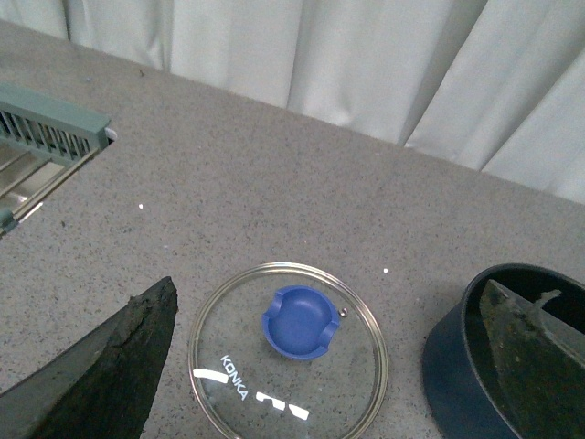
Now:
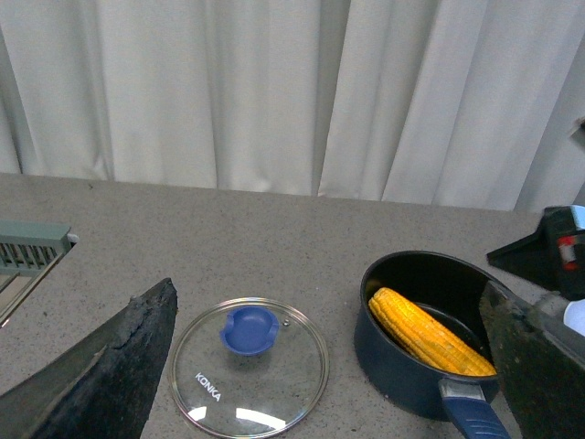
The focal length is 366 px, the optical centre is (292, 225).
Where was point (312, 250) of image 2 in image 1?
[387, 217]
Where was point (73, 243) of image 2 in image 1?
[111, 140]
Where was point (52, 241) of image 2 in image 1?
[88, 133]
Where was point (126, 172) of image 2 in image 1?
[184, 64]
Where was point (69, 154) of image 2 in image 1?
[122, 27]
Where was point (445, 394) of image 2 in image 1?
out of view
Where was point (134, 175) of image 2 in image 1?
[194, 70]
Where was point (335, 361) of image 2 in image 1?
[392, 376]
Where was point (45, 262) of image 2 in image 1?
[78, 154]
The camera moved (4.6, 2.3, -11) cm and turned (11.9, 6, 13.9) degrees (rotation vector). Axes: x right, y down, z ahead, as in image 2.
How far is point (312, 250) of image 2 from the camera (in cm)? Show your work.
Same point in image 1: (387, 217)
Lens distortion: small
Without the rotation = (387, 217) rotated by (-11.9, -6, -13.9) degrees = (353, 274)
Shift in x = 353 − 312 = 41 px
Pixels from centre = 353 − 292 = 61 px
Depth = (focal length × move right − pixels from centre × move ahead) ÷ shift = (366 × 4.6 − 61 × (-11)) ÷ 41 = (1683.6 − (-671)) ÷ 41 = 2354.6 ÷ 41 = 57.4 cm
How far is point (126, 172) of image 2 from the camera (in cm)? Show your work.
Same point in image 1: (184, 64)
Lens distortion: small
Without the rotation = (184, 64) rotated by (-11.9, -6, -13.9) degrees = (123, 177)
Shift in y = 177 − 172 = 5 px, too small to triangulate
Depth ≈ 71.2 cm
